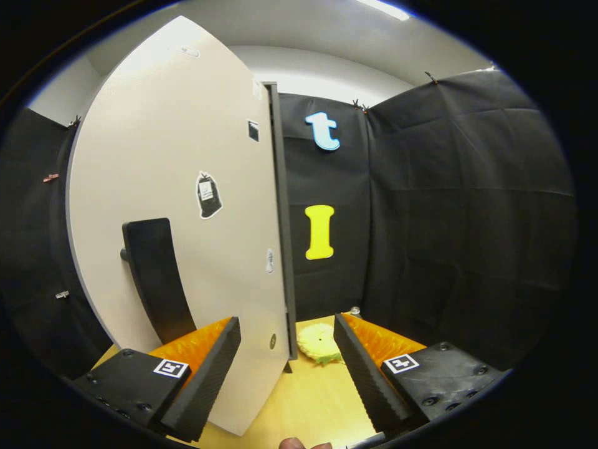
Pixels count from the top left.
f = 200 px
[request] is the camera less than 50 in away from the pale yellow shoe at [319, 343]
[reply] yep
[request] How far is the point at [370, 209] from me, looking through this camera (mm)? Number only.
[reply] 1069
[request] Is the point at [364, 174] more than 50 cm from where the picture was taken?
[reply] yep
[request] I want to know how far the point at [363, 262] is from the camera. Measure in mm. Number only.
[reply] 1074
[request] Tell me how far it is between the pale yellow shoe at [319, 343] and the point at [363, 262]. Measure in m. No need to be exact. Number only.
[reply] 0.63
